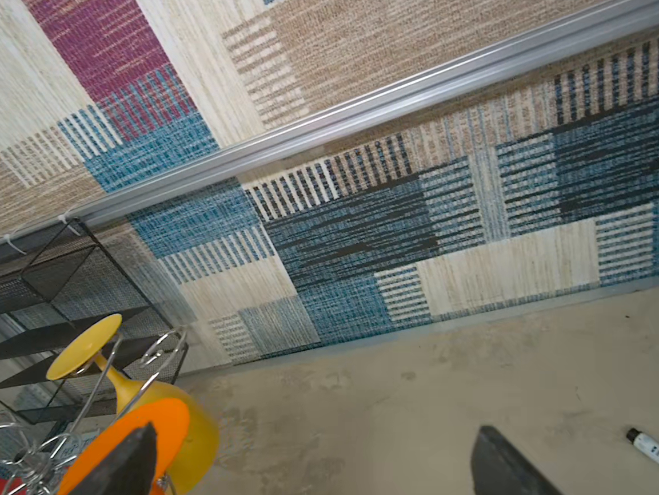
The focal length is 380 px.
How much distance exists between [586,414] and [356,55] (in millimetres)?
485

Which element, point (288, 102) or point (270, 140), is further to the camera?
point (288, 102)

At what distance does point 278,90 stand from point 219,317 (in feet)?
1.408

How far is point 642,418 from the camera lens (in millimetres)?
454

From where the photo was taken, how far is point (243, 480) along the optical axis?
577 millimetres

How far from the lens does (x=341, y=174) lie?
22.07 inches

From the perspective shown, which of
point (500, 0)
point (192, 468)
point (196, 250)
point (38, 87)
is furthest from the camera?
point (196, 250)

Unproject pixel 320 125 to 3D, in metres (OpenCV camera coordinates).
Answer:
(-0.011, -0.131, 0.437)

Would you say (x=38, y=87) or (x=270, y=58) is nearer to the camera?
(x=270, y=58)

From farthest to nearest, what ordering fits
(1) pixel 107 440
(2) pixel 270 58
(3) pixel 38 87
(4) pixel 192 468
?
(3) pixel 38 87 → (2) pixel 270 58 → (4) pixel 192 468 → (1) pixel 107 440

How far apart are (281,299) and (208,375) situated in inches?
9.30

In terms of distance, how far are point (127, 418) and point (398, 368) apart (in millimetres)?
453

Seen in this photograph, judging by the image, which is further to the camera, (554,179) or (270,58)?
(554,179)

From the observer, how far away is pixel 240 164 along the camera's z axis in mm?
479

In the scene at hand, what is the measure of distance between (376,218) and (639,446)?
15.21 inches

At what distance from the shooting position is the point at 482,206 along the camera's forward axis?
0.558 metres

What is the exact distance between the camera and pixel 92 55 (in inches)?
18.89

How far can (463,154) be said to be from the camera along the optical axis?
1.710ft

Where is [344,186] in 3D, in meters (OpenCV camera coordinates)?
(0.020, -0.085, 0.571)

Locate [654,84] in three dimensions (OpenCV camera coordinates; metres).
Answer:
(0.366, -0.172, 0.446)

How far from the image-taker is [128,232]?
0.653m

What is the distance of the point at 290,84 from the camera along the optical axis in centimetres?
48.8

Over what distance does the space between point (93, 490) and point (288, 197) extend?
53.2cm
